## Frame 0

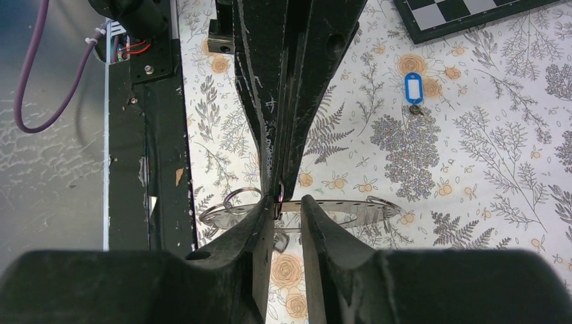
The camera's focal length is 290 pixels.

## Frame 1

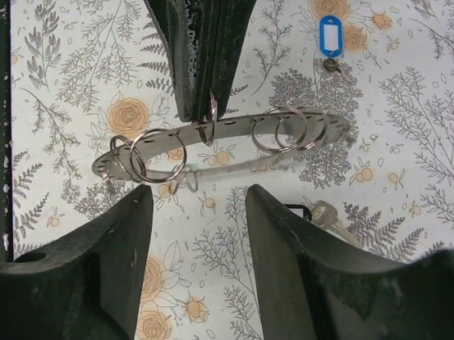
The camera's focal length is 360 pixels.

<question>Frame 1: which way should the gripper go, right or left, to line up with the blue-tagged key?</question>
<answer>Right.</answer>
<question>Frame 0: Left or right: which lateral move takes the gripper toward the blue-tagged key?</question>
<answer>Right.</answer>
